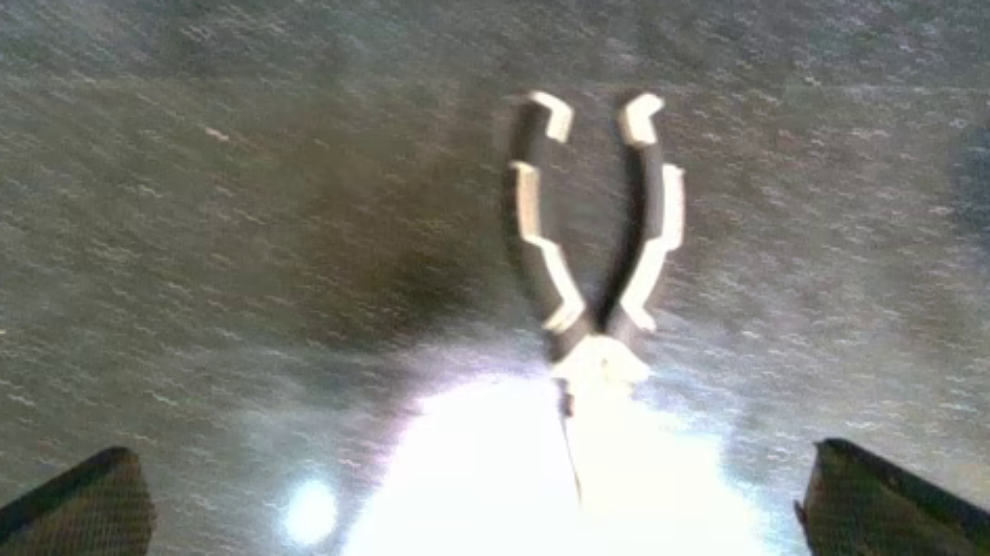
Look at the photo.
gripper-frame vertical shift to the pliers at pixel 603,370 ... 7.7 centimeters down
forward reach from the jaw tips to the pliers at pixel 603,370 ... 13.1 centimeters
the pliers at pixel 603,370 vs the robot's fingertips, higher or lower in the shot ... higher
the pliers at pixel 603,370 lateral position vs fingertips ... 4.3 centimeters right
